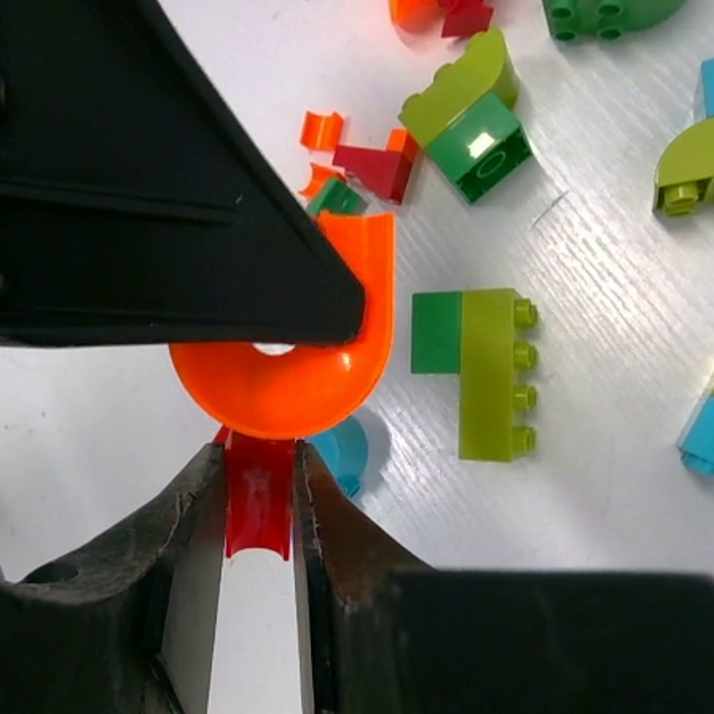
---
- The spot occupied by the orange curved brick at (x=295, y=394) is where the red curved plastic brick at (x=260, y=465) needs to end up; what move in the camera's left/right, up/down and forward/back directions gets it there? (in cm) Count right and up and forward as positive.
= (+0.8, +1.7, -0.7)
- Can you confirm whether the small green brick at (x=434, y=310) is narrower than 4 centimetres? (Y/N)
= Y
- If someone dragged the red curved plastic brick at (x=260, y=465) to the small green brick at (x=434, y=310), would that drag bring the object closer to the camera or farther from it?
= farther
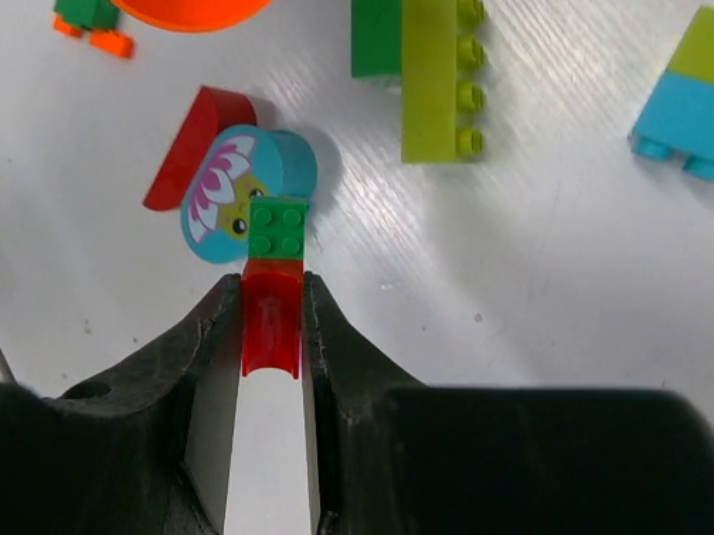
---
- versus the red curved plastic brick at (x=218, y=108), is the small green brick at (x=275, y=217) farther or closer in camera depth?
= closer
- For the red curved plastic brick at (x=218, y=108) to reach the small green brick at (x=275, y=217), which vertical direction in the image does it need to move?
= down
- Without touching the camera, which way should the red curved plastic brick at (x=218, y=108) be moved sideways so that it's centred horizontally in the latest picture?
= right
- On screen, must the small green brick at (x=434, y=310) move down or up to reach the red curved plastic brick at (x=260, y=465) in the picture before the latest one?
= down
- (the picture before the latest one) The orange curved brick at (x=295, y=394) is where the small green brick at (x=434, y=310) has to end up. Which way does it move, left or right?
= left
